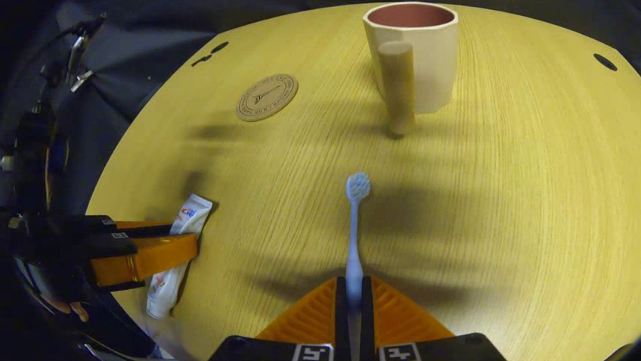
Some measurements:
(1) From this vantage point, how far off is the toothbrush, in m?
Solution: The toothbrush sits about 0.164 m away.
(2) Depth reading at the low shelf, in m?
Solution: I can't see the low shelf here.
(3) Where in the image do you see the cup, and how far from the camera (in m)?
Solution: 412,53, 0.118 m
